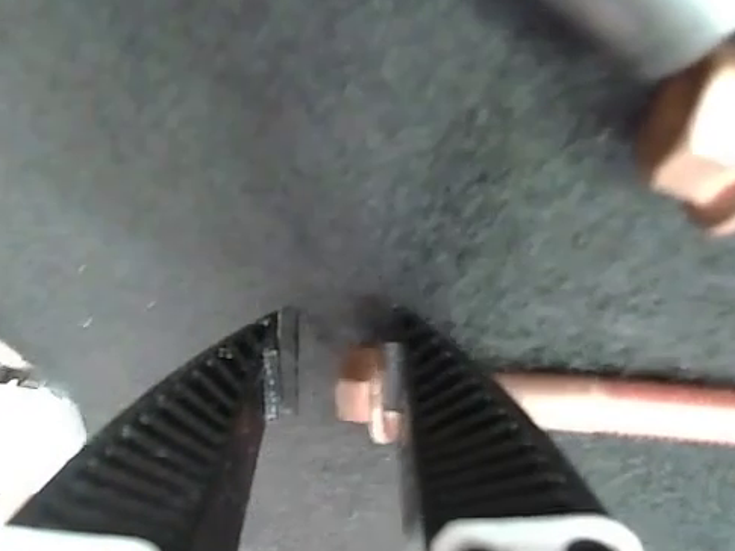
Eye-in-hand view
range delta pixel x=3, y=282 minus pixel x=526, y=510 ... 0.108 metres.
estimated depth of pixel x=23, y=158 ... 0.146 metres.
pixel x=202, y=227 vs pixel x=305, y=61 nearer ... Pixel x=305, y=61.
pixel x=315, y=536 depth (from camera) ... 0.221 metres.
